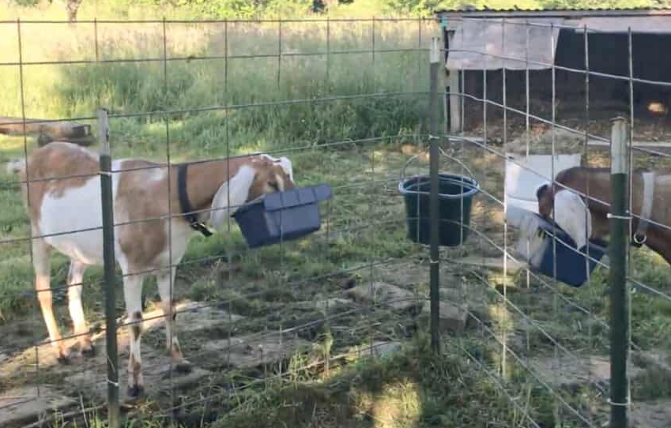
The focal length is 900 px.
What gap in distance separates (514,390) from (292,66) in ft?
30.4

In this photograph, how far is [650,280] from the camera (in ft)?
22.8

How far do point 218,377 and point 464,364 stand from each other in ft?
4.64

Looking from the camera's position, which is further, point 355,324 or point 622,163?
point 355,324

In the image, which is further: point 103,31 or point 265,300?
point 103,31

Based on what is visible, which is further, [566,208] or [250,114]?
[250,114]

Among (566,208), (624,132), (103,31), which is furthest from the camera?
(103,31)

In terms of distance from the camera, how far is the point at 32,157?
5.74m

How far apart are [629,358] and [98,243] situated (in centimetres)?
317

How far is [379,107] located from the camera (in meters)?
12.7

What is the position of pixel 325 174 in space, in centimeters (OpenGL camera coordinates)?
(-12, 46, -1038)

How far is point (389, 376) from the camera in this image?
510 centimetres

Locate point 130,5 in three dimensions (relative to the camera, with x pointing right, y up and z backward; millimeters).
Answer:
(-6553, 6666, -29024)

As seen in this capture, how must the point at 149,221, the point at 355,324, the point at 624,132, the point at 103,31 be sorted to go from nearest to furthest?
1. the point at 624,132
2. the point at 149,221
3. the point at 355,324
4. the point at 103,31

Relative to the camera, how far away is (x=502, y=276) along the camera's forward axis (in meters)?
7.06

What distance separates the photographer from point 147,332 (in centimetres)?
593

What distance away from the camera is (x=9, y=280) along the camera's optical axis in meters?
6.72

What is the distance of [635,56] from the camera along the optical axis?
14234mm

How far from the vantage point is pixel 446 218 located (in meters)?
5.43

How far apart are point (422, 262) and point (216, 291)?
1.77m

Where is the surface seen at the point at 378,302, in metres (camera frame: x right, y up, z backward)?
(0.31, -0.63, -6.41)

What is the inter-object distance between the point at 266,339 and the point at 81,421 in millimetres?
1516

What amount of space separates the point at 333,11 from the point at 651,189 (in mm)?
38480
